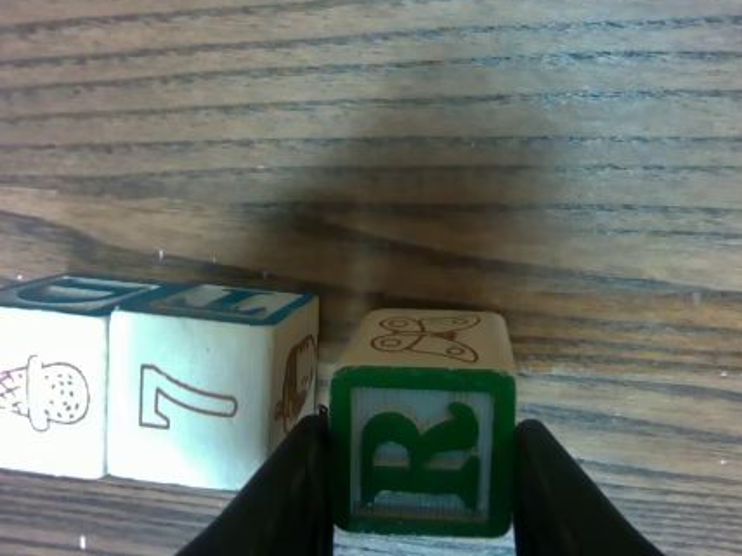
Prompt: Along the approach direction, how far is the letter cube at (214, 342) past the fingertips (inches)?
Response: 0.3 inches more.

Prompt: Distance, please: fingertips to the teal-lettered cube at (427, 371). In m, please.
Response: The teal-lettered cube at (427, 371) is 0.019 metres away.

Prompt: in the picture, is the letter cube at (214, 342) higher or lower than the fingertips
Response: The letter cube at (214, 342) is higher in the picture.

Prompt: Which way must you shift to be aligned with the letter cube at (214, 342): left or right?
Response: Left.

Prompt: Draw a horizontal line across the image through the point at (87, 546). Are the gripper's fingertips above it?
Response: Yes.

